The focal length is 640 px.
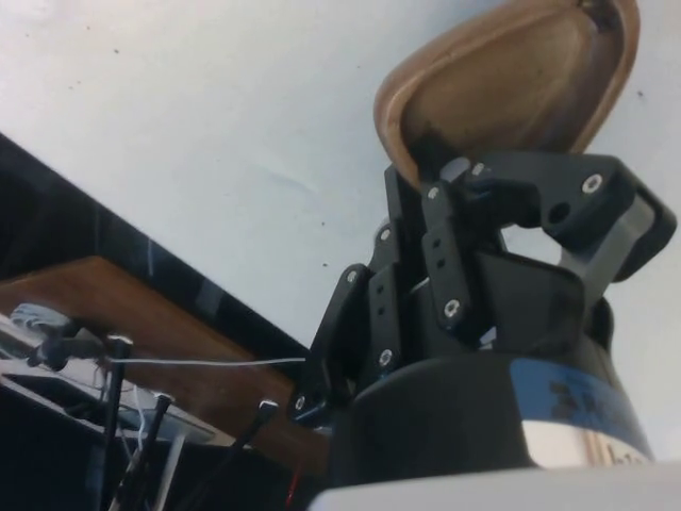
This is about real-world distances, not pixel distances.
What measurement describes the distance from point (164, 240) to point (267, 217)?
0.424 feet

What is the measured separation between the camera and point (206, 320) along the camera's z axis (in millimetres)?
852

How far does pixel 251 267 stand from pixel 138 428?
38.11 inches

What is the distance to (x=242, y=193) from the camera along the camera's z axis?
19.01 inches

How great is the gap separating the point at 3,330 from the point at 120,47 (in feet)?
2.76

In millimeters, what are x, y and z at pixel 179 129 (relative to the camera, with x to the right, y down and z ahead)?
(-110, -93, 437)

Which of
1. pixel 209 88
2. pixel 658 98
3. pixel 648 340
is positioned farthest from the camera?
pixel 648 340

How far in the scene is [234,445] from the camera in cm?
103.9

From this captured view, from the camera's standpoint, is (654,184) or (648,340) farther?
(648,340)

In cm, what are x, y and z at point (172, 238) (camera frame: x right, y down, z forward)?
(-15.1, -2.5, 57.5)

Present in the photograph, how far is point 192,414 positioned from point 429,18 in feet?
3.56

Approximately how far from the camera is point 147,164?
48.5 centimetres

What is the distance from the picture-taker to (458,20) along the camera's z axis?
306mm

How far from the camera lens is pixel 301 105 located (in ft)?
1.26

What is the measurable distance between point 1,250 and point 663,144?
2.923 ft

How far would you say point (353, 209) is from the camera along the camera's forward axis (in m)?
0.46

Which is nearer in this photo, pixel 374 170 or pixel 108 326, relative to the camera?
pixel 374 170

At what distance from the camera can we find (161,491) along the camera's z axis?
1.43 metres

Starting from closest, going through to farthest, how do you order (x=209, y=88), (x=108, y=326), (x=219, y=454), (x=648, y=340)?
(x=209, y=88), (x=648, y=340), (x=108, y=326), (x=219, y=454)

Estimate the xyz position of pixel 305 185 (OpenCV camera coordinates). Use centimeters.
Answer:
(-2.6, -5.7, 45.1)

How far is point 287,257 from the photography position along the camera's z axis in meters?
0.55

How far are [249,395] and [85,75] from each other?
2.306 ft

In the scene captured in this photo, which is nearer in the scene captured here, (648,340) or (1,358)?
(648,340)
